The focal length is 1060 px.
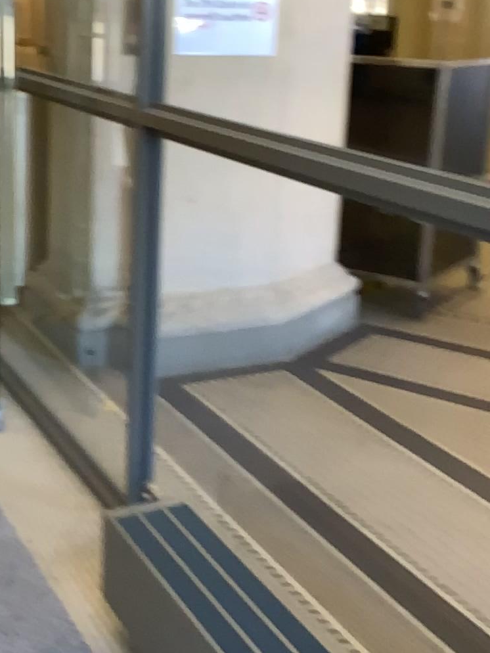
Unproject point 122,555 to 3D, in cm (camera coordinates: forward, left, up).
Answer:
(228, 26, -48)

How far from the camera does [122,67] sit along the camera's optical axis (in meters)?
3.57

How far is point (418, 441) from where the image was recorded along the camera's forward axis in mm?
3651

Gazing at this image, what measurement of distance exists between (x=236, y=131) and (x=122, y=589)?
3.27 feet

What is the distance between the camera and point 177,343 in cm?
413

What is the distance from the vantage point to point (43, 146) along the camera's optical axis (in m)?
4.13

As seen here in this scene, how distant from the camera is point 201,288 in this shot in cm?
419

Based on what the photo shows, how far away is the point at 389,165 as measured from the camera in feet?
5.62

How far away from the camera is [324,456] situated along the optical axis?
11.5 feet

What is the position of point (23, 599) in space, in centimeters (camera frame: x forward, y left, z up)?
(255, 52, -65)

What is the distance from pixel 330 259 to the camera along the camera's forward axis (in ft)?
15.5

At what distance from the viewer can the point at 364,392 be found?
13.4ft

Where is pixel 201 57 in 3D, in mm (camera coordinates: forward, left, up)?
(3914, 162, 1007)
